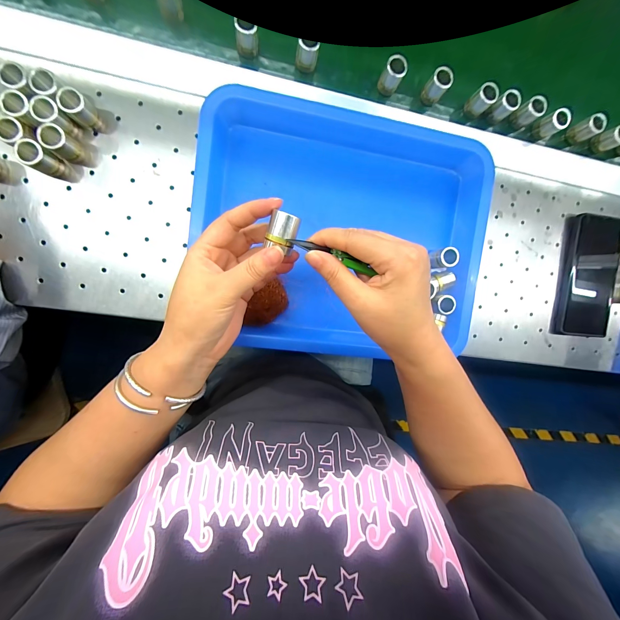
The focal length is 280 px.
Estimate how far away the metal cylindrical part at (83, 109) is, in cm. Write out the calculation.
Edges: (58, 90), (104, 129)
Actual size ~ 5.8 cm
Size in the image = sqrt((104 - 58)**2 + (129 - 90)**2) = 60 px
Distance from the camera = focal length * actual size / size in the image = 280 * 5.8 / 60 = 27.1 cm
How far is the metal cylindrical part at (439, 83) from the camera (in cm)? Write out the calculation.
Edges: (450, 68), (424, 104)
Actual size ~ 5.2 cm
Size in the image = sqrt((450 - 424)**2 + (104 - 68)**2) = 44 px
Distance from the camera = focal length * actual size / size in the image = 280 * 5.2 / 44 = 33.1 cm
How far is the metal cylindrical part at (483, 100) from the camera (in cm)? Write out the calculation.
Edges: (496, 85), (467, 115)
Actual size ~ 5.1 cm
Size in the image = sqrt((496 - 467)**2 + (115 - 85)**2) = 42 px
Distance from the camera = focal length * actual size / size in the image = 280 * 5.1 / 42 = 34.0 cm
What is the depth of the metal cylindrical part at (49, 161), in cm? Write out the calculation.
Edges: (15, 142), (74, 182)
Actual size ~ 6.8 cm
Size in the image = sqrt((74 - 15)**2 + (182 - 142)**2) = 71 px
Distance from the camera = focal length * actual size / size in the image = 280 * 6.8 / 71 = 26.8 cm
